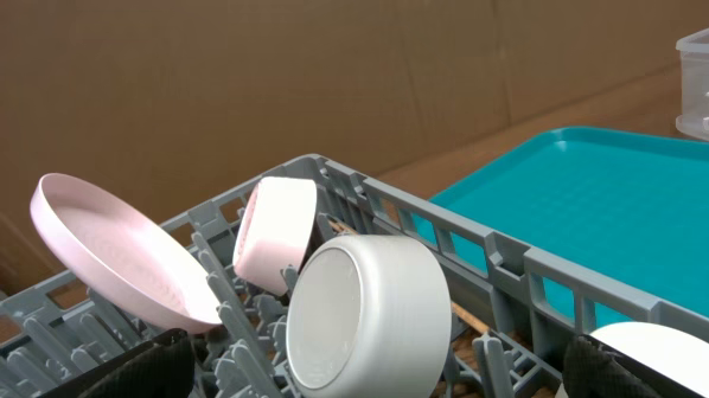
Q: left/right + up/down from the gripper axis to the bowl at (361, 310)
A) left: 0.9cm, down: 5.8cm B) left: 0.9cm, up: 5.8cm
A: A
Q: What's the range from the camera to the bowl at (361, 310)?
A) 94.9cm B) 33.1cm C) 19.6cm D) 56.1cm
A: C
